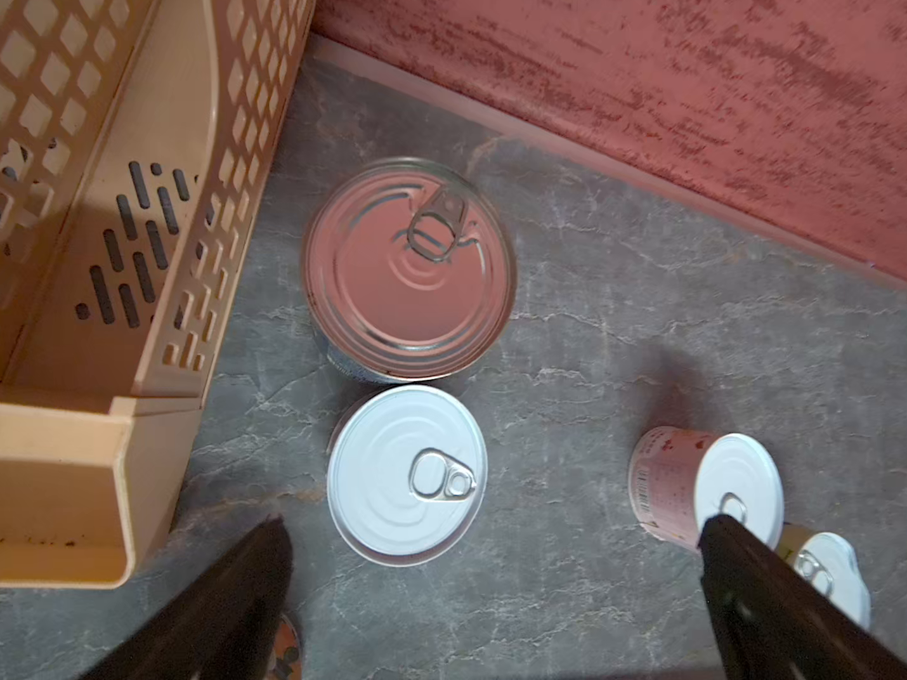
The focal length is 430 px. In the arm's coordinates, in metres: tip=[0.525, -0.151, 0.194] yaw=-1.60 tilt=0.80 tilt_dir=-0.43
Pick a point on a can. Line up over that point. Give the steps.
Can: pixel (408, 261)
Going straight down, the gripper lands at: (401, 474)
Gap right in the image ≈ -0.009 m
Gap up in the image ≈ 0.082 m
Image right, in the arm's axes = (cos(yaw), sin(yaw)) = (cos(-1.60), sin(-1.60)) = (-0.029, -1.000)
Image up, in the arm's axes = (-sin(yaw), cos(yaw)) = (1.000, -0.029)
Move = gap right × image right + gap up × image up = -0.009 × (-0.029, -1.000) + 0.082 × (1.000, -0.029) = (0.082, 0.007) m
Target = tip + move = (0.525, -0.151) + (0.082, 0.007) = (0.607, -0.144) m
Length of the move = √(0.082² + 0.007²) = 0.082 m
Lined up already (within 0.02 m)? 0.082 ≥ 0.02, so no
